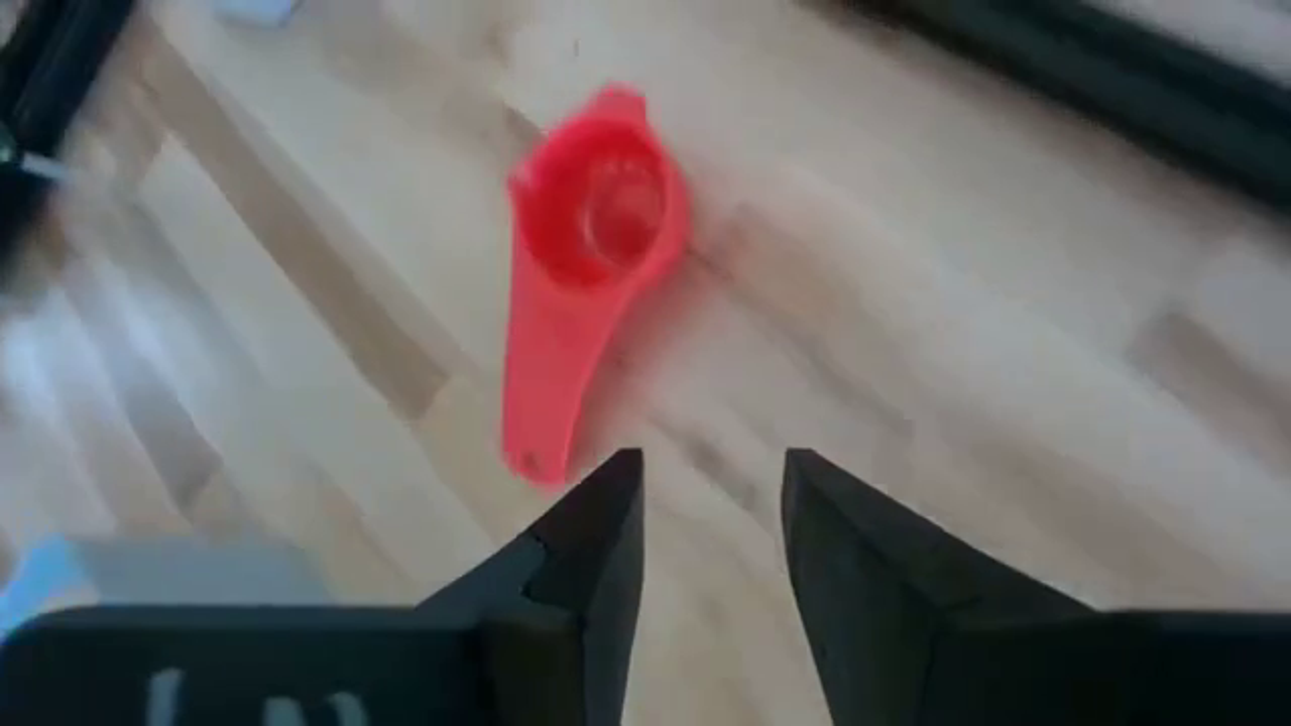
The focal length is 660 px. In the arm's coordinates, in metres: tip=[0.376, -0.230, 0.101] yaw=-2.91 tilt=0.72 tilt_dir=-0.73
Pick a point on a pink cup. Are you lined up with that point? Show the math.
Pink cup: pixel (590, 218)
Spot straight below the gripper: (844, 492)
Error right in the picture ≈ -0.081 m
Error up in the picture ≈ 0.098 m
Picture right, in the arm's axes = (cos(yaw), sin(yaw)) = (cos(-2.91), sin(-2.91)) = (-0.973, -0.230)
Picture up, in the arm's axes = (-sin(yaw), cos(yaw)) = (0.230, -0.973)
Move = error right * picture right + error up * picture up = -0.081 * (-0.973, -0.230) + 0.098 * (0.230, -0.973) = (0.101, -0.077) m
Target = tip + move = (0.376, -0.230) + (0.101, -0.077) = (0.477, -0.307) m
Distance to move = sqrt(0.101^2 + (-0.077)^2) = 0.127 m
Lined up (within 0.02 m)? 0.127 >= 0.02, so no
